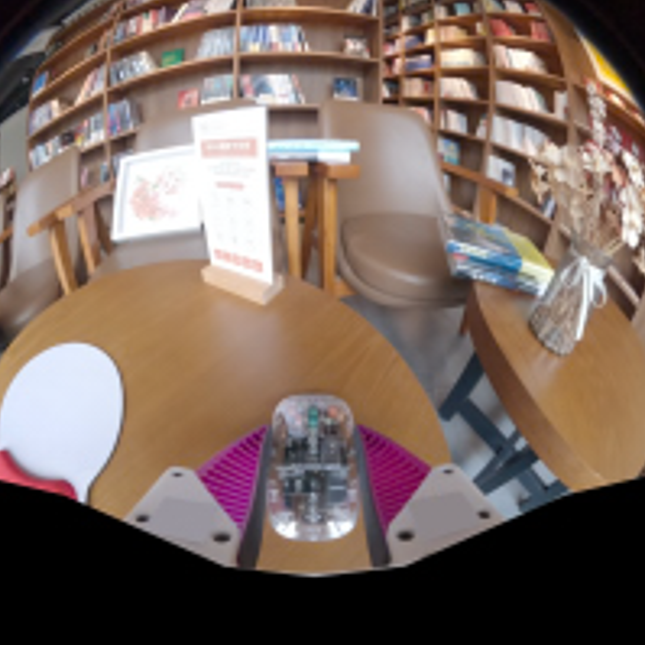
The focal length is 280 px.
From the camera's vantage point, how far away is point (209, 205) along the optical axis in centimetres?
29.9

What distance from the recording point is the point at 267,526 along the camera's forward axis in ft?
0.494

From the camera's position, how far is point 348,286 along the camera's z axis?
0.766 metres

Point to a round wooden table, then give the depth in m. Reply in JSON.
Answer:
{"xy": [212, 354], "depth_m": 0.265}

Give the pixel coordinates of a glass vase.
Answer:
(572, 309)

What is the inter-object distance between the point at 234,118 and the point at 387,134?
82.4 centimetres

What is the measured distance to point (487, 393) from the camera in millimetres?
862

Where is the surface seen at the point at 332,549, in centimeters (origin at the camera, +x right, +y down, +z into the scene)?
(0.8, 14.9, 14.1)

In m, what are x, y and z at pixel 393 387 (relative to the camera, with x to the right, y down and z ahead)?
(0.065, 0.059, 0.248)

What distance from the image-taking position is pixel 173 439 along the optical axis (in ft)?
0.632

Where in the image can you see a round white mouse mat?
(59,410)

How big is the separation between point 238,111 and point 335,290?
0.593m

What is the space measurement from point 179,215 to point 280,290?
0.594 m

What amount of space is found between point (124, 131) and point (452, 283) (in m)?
2.002

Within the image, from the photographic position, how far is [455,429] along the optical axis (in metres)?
0.743

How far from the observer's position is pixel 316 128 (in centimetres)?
169.0

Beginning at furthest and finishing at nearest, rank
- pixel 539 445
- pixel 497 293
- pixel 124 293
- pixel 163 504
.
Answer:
pixel 497 293, pixel 124 293, pixel 539 445, pixel 163 504

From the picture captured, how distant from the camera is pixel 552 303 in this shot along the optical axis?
0.899ft

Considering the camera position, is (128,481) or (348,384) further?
(348,384)

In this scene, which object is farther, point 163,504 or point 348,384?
point 348,384
